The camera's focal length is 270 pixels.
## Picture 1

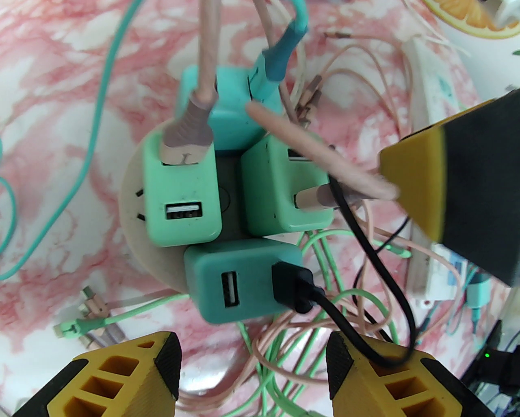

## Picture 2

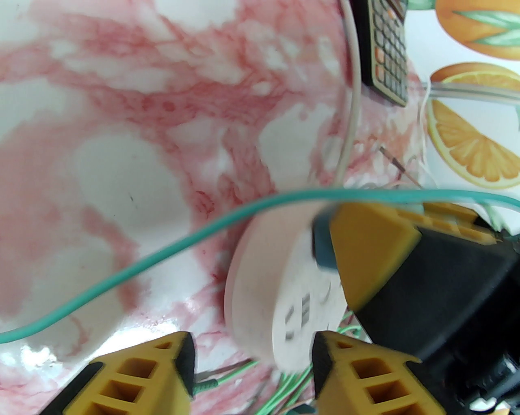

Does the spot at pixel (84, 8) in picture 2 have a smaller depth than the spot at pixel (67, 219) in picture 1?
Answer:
Yes
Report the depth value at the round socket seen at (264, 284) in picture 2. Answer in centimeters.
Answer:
10.9 cm
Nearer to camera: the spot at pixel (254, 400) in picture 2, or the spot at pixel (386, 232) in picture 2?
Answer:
The spot at pixel (386, 232) in picture 2
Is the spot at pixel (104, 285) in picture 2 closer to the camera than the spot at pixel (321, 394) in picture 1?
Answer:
Yes
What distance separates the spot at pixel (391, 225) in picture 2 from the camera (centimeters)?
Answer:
7.5 cm
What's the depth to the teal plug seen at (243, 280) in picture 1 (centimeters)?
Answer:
9.1 cm
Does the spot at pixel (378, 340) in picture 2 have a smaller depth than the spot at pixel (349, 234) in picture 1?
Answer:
Yes
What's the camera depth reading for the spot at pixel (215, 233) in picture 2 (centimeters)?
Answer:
11.9 cm
